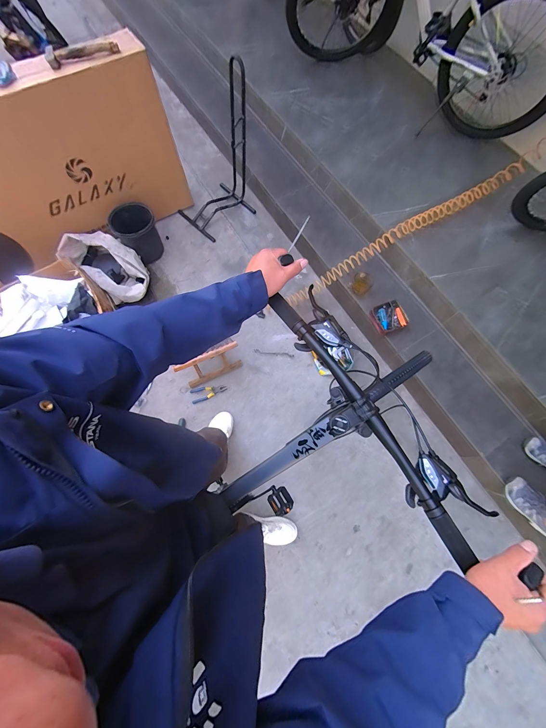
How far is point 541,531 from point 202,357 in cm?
156.4

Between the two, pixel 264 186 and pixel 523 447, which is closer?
pixel 523 447

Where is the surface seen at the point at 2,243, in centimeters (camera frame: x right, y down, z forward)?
(-139.3, -62.2, 147.5)

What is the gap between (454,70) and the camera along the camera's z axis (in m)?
1.472

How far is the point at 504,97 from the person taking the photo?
1.445m

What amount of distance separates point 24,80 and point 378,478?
7.427 feet

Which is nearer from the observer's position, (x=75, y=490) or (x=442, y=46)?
(x=75, y=490)

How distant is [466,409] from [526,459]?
29.6 centimetres

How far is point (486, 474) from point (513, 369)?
49.4cm

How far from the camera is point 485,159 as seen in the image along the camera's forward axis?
64.85 inches

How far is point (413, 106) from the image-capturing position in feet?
5.501

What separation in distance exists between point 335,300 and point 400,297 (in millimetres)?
331

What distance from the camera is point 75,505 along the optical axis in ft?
0.730

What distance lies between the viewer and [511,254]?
145.0 centimetres

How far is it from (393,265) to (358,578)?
149.1cm

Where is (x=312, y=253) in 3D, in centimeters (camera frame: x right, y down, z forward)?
(22.7, -63.0, 163.7)

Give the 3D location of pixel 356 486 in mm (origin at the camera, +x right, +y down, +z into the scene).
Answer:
(399, 583, 1368)

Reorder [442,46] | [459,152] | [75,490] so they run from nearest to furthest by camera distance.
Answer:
1. [75,490]
2. [442,46]
3. [459,152]

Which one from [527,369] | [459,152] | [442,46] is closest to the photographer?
[527,369]

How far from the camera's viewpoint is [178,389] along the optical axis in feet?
4.943

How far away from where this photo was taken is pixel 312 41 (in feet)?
5.767

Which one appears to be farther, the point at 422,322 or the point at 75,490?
the point at 422,322

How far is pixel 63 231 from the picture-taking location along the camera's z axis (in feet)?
5.444
